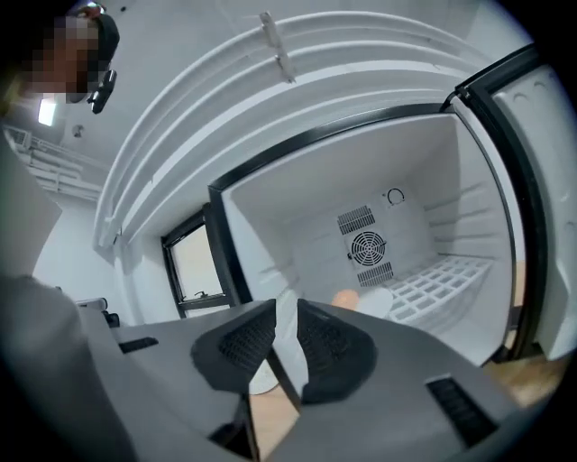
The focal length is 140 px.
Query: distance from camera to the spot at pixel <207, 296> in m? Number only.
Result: 1.177
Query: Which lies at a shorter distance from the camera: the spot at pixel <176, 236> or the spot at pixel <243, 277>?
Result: spot at pixel <243, 277>
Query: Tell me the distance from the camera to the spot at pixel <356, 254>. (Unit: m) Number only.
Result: 0.301
